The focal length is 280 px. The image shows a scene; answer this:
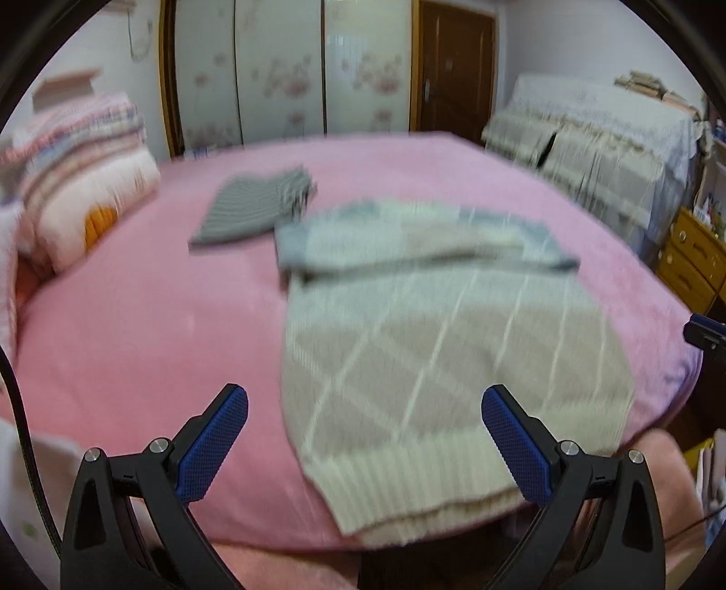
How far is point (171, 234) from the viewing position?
50.2 cm

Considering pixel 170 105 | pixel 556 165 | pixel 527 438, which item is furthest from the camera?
pixel 170 105

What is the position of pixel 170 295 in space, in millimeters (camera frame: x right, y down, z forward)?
(-275, -18, 338)

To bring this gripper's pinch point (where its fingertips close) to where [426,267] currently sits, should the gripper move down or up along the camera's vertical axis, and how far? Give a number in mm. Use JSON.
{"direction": "up", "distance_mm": 88}

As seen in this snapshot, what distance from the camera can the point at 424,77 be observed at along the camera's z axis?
6.795 ft

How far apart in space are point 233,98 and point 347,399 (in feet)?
8.00

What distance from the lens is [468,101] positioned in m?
2.25

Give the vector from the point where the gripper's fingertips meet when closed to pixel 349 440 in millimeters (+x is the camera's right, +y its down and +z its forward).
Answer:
(-9, 67, 67)

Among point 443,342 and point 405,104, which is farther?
point 405,104

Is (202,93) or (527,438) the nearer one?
(527,438)

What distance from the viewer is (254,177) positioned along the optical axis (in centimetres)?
64.5

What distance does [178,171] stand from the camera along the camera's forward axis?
1.15 meters

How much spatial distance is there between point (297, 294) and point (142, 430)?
234 mm

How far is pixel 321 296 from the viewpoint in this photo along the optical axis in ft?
1.06

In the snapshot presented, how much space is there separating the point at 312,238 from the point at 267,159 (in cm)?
90.3

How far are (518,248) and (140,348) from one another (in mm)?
573

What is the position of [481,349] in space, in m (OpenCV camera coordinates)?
(0.119, 0.041, 0.260)

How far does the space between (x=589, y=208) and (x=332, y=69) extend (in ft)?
6.50

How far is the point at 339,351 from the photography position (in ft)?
0.86

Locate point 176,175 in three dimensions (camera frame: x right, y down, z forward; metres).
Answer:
(-0.940, -0.672, 1.078)

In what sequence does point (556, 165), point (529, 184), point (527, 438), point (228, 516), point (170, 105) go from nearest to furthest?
point (527, 438), point (228, 516), point (529, 184), point (556, 165), point (170, 105)

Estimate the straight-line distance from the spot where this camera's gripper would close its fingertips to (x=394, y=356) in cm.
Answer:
13.3

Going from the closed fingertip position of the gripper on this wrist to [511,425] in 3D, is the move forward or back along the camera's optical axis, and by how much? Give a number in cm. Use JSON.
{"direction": "back", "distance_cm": 5.1}

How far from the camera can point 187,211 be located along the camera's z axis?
608mm

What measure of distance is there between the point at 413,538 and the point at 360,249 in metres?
0.35

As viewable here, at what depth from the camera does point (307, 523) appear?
0.510 feet
